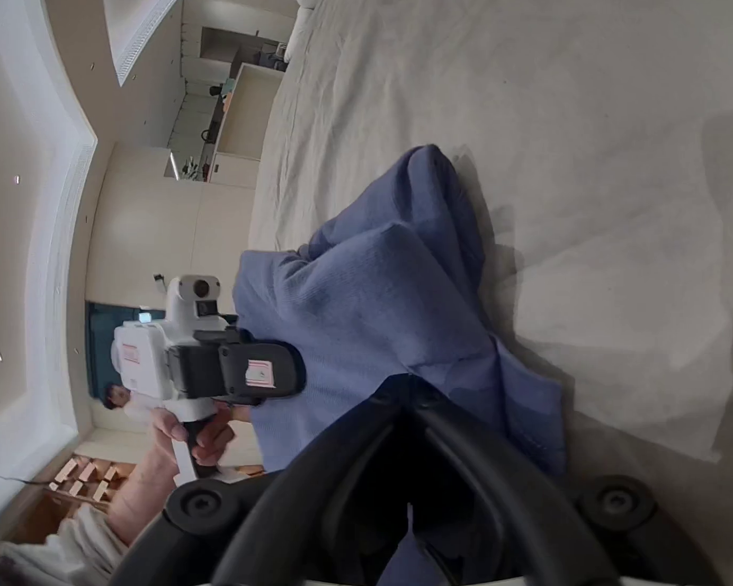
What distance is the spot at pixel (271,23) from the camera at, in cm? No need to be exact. 338 centimeters
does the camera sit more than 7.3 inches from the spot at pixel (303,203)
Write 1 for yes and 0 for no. 1
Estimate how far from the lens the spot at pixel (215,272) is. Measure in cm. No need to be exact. 325 centimeters
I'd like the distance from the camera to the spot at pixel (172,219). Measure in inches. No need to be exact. 119 inches
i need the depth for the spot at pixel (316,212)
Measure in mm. 232 millimeters
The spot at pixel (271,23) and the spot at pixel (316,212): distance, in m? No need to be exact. 5.47 meters
